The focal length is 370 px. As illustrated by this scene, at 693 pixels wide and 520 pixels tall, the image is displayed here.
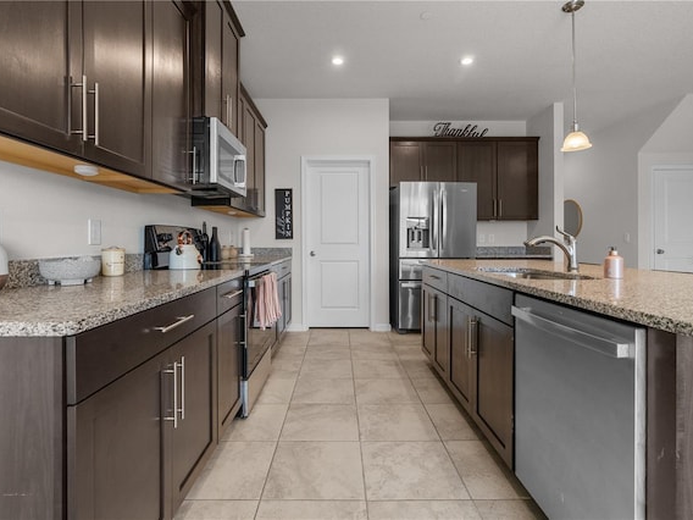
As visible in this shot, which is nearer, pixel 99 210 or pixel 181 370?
pixel 181 370

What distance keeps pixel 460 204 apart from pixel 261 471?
354cm

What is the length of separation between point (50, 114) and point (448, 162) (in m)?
4.49

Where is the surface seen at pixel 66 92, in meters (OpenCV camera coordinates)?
(-0.84, -0.51, 1.10)

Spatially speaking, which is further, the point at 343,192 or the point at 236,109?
the point at 343,192

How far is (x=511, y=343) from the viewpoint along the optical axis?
149 centimetres

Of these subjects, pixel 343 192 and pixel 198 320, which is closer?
pixel 198 320

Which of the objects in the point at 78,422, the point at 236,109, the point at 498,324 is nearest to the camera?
the point at 78,422

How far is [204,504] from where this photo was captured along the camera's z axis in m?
1.44

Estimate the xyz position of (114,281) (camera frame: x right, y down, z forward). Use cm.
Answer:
(-98, 9, 154)

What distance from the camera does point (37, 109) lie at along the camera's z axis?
3.27 ft

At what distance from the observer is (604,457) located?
98 cm

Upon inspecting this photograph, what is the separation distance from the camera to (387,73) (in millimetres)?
3749

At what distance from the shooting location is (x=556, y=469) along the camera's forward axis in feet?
3.91

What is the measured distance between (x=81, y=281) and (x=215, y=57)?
63.0 inches

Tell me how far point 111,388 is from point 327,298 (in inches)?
145

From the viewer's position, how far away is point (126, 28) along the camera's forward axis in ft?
4.65

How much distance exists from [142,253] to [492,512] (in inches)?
85.2

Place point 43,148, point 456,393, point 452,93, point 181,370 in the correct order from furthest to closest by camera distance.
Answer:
point 452,93 > point 456,393 > point 181,370 > point 43,148

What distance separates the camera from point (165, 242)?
2357mm

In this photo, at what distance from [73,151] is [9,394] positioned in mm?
753

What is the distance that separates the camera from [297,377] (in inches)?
112

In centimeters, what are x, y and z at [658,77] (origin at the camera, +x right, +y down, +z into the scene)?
(333, -195, 402)
